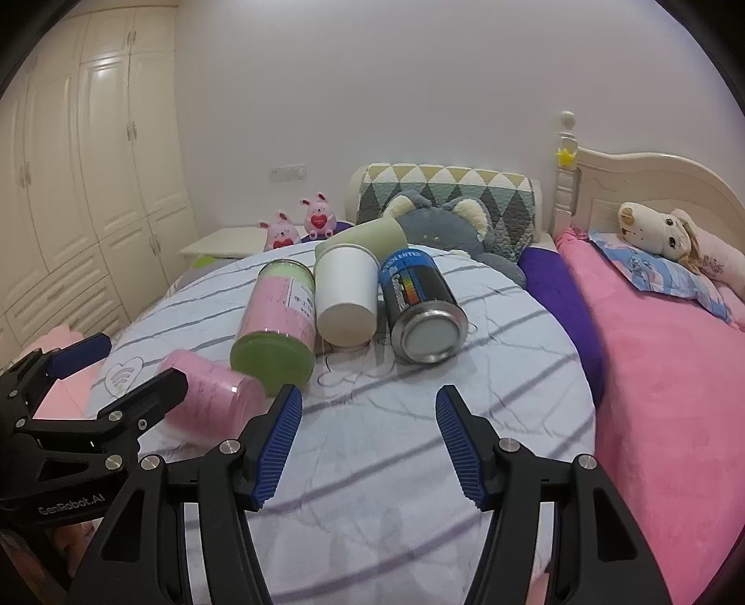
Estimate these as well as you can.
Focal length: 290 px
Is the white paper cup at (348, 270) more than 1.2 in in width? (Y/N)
Y.
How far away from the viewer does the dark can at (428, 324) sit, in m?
Approx. 0.215 m.
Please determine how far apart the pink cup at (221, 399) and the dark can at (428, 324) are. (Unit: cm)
Approx. 15.4 cm.
